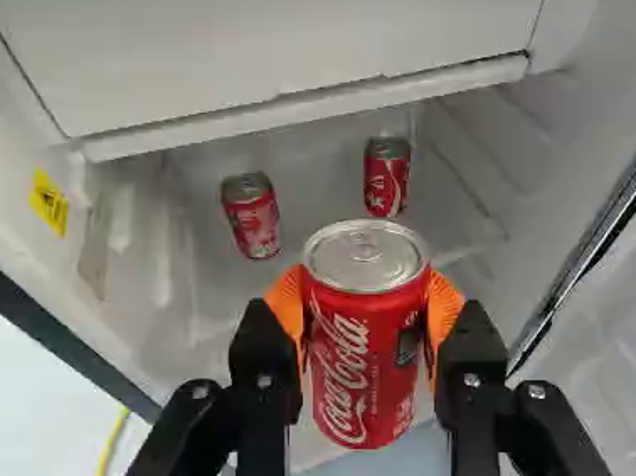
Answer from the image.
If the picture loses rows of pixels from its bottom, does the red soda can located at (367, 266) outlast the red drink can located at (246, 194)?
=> no
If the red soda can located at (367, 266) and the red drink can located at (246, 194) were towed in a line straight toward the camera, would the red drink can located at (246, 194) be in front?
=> no
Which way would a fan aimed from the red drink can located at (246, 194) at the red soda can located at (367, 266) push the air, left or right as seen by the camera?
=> right
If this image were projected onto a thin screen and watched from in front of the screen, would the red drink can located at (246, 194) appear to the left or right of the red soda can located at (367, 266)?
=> left
